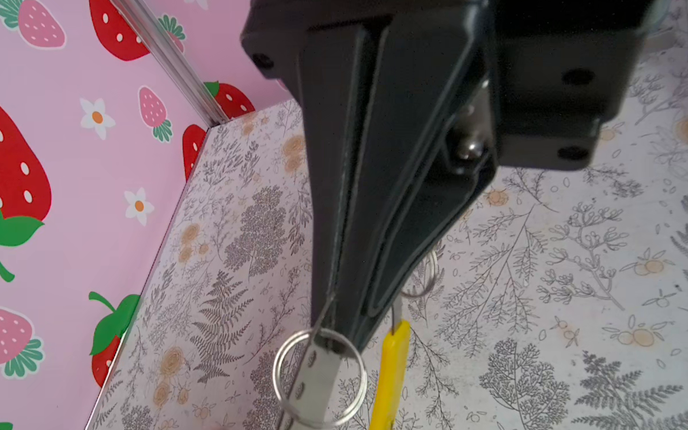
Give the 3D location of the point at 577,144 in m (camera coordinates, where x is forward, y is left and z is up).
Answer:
(0.131, -0.065, 0.018)

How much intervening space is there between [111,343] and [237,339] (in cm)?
25.7

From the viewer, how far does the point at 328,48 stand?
0.359 ft

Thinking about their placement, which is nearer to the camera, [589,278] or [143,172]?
[589,278]

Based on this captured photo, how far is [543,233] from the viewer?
0.41 metres

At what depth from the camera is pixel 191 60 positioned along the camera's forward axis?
0.76 meters

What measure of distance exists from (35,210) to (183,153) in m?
0.32

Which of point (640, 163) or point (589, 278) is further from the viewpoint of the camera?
point (640, 163)

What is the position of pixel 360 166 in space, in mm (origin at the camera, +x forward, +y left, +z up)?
(102, -3, 11)

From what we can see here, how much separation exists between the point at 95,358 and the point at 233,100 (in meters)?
0.55

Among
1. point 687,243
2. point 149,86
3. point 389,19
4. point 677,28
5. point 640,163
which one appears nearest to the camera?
point 389,19

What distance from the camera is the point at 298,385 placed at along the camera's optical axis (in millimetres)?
93

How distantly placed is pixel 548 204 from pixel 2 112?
0.66 m

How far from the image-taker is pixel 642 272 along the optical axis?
0.36 m

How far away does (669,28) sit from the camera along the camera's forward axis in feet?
1.51

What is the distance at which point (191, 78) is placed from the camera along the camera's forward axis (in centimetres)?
77.2

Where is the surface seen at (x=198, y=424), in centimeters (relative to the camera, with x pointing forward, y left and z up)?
(40.7, 17.0, -22.9)

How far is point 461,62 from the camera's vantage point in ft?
0.31

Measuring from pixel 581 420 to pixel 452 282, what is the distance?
0.14 m

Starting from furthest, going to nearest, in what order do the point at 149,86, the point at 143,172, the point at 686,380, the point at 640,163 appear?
the point at 149,86 > the point at 143,172 > the point at 640,163 > the point at 686,380

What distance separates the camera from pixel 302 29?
11.4 cm

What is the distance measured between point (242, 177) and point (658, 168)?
510 mm
